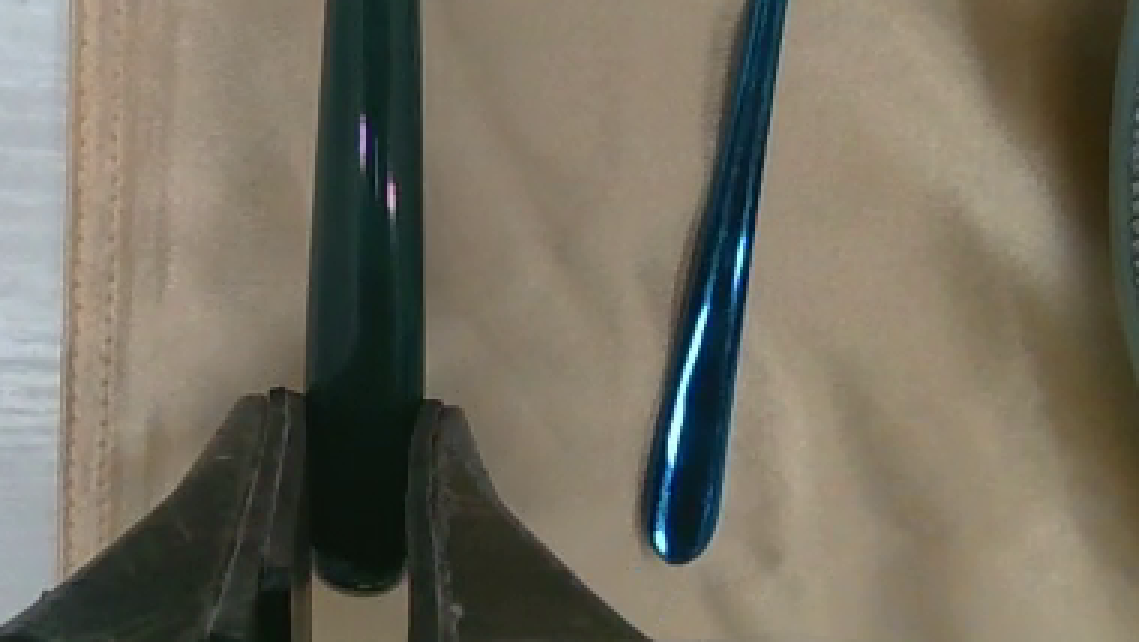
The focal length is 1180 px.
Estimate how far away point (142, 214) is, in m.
0.160
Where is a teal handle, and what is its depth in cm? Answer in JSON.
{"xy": [364, 232], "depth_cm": 13.6}
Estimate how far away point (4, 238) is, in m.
0.160
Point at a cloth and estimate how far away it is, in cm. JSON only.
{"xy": [951, 481], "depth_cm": 18.0}
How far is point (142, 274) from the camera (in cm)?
16.2
